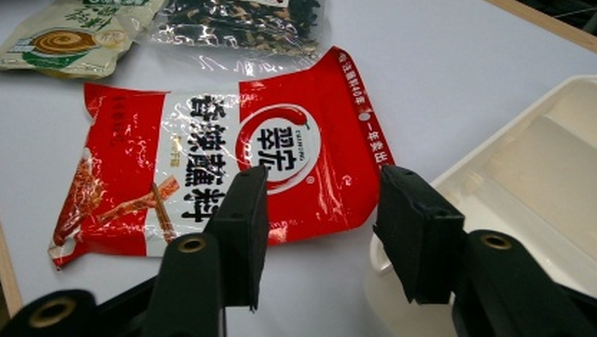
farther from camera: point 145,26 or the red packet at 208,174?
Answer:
point 145,26
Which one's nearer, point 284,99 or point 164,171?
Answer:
point 164,171
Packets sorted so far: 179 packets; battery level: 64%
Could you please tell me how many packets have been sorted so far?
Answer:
179 packets
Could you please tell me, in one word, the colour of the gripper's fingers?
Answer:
Black
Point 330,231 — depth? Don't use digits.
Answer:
eighteen centimetres
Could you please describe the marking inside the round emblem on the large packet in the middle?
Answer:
The round emblem has dark Chinese characters on a white background.
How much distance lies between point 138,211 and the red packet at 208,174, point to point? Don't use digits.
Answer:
five centimetres
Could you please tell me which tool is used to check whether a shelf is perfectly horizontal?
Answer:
A spirit level
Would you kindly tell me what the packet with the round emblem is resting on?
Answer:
A pale, flat surface
